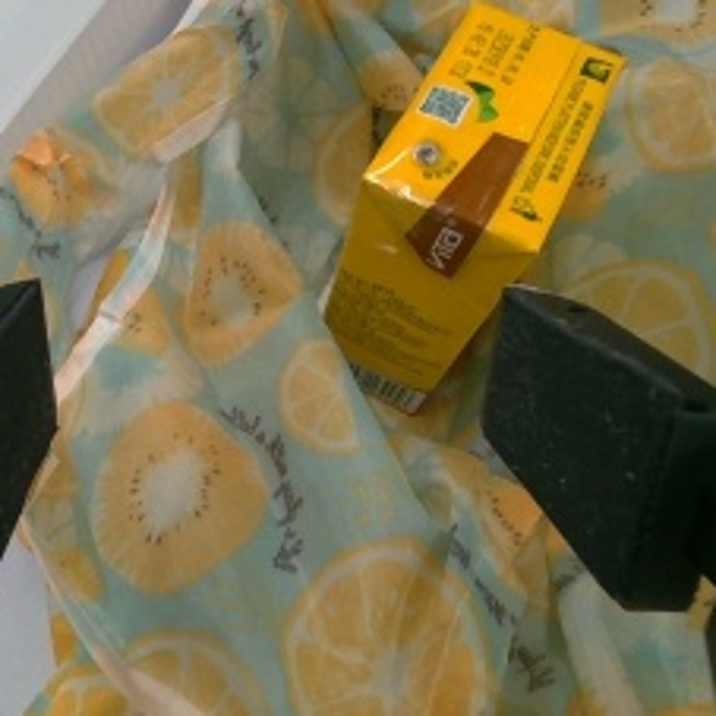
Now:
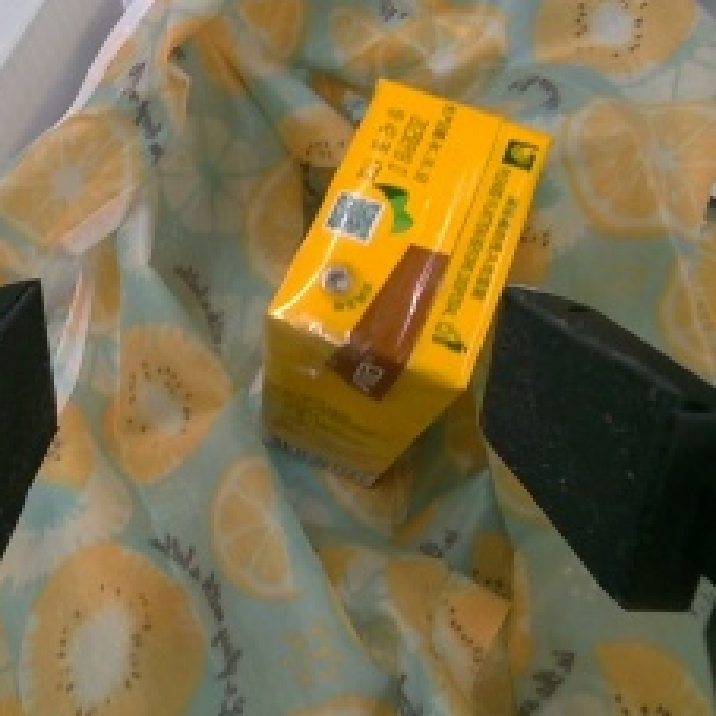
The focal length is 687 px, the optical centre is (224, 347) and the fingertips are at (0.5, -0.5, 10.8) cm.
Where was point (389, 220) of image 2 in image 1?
[476, 110]
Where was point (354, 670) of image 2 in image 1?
[410, 515]
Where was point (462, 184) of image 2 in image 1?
[542, 88]
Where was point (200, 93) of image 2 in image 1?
[291, 30]
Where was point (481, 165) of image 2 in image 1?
[560, 75]
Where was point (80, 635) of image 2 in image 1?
[153, 474]
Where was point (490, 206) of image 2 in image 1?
[567, 108]
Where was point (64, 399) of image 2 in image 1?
[143, 286]
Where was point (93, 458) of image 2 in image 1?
[168, 337]
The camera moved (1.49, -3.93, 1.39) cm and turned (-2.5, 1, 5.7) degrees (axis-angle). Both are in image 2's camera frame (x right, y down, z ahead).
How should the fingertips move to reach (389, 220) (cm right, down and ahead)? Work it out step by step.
Match in image 1: (476, 110)
Lens distortion: small
Corrected for the turn = (476, 110) rotated by (2.5, -1, -5.7) degrees = (440, 54)
Disparity in y = 54 - 220 = -166 px
Pixels from centre = 54 - 347 = -293 px
Depth = (focal length × move down - pixels from centre × move ahead) / disparity = (687 × (-3.93) - (-293) × 1.39) / (-166) = (-2699.91 - (-407.27)) / (-166) = -2292.64 / (-166) = 13.8 cm
Right of the camera = (x - centre x) × depth / focal length = (389 - 224) × 13.8 / 687 = 3.3 cm
Down from the camera = (y - centre y) × depth / focal length = (220 - 347) × 13.8 / 687 = -2.6 cm
From the fingertips = (right, down, depth) - fingertips = (3.3, -2.6, 13.8) - (0.5, -0.5, 10.8) = (2.8, -2.1, 3.0) cm
Between the fingers? no
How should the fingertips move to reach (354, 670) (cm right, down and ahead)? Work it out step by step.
Match in image 1: (410, 515)
Lens distortion: small
Corrected for the turn = (410, 515) rotated by (2.5, -1, -5.7) degrees = (410, 465)
Disparity in y = 465 - 670 = -205 px
Pixels from centre = 465 - 347 = 118 px
Depth = (focal length × move down - pixels from centre × move ahead) / disparity = (687 × (-3.93) - 118 × 1.39) / (-205) = (-2699.91 - 164.02) / (-205) = -2863.93 / (-205) = 14.0 cm
Right of the camera = (x - centre x) × depth / focal length = (354 - 224) × 14.0 / 687 = 2.6 cm
Down from the camera = (y - centre y) × depth / focal length = (670 - 347) × 14.0 / 687 = 6.6 cm
From the fingertips = (right, down, depth) - fingertips = (2.6, 6.6, 14.0) - (0.5, -0.5, 10.8) = (2.1, 7.1, 3.2) cm
Between the fingers? no
